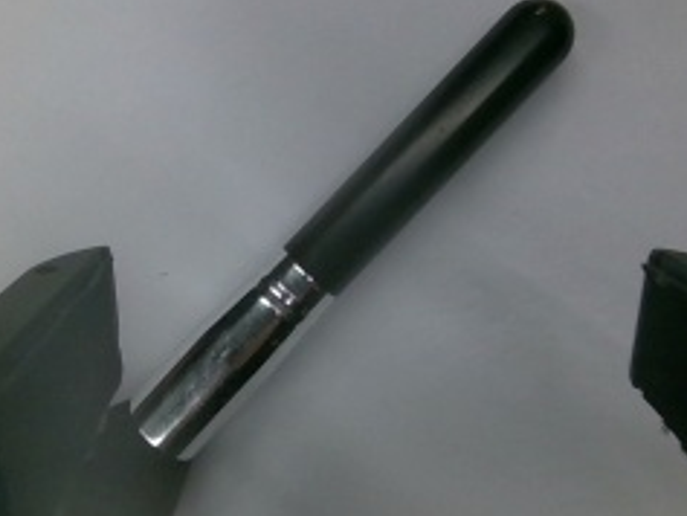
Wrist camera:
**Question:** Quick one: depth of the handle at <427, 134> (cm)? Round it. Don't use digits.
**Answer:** Fourteen centimetres

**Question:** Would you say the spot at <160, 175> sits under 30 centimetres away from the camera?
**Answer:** Yes

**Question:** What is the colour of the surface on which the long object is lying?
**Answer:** Light grey

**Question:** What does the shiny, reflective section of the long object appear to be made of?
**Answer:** Metal

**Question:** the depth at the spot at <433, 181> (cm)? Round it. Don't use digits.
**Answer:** Fourteen centimetres

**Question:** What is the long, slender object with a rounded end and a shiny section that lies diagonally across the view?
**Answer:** It appears to be a makeup brush.

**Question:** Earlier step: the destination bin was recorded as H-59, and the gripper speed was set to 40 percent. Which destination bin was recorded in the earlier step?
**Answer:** The destination bin was recorded as H-59.

